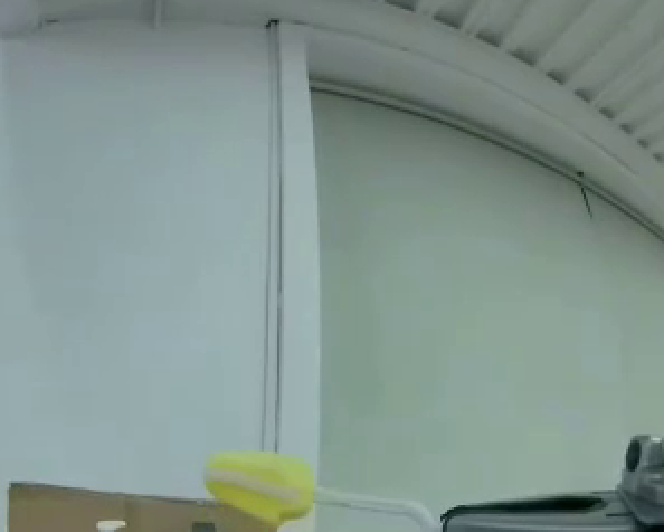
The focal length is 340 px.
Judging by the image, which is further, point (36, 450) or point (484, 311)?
point (484, 311)

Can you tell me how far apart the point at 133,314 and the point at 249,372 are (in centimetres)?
31.4

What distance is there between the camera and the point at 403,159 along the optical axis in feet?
4.99

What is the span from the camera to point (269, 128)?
113.1 cm

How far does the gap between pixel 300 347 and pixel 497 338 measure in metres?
0.87

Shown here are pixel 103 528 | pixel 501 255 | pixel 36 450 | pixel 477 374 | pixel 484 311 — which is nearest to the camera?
pixel 103 528

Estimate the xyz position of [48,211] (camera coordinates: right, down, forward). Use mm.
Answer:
(-745, -207, 747)

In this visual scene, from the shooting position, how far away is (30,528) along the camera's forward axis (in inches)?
14.39

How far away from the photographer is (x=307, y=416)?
27.60 inches

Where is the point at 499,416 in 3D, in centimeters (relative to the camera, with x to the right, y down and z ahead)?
(63.6, 50.0, 113.8)

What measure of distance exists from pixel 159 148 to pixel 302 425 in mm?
887

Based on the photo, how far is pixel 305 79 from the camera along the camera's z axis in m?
1.28

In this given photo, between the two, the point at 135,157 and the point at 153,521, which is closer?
the point at 153,521

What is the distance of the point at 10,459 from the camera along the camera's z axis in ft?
1.42

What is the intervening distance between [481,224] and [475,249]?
0.507ft

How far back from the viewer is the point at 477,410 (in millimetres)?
1110

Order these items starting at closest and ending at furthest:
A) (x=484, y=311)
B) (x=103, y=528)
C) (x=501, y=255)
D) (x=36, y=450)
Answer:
1. (x=103, y=528)
2. (x=36, y=450)
3. (x=484, y=311)
4. (x=501, y=255)

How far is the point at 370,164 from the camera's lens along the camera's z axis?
4.699 feet

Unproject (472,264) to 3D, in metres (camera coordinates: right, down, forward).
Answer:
(0.558, -0.022, 1.391)

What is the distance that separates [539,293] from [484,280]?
0.35 m

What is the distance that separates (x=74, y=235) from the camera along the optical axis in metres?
0.74

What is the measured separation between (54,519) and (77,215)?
30.50 inches

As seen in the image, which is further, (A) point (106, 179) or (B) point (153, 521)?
(A) point (106, 179)
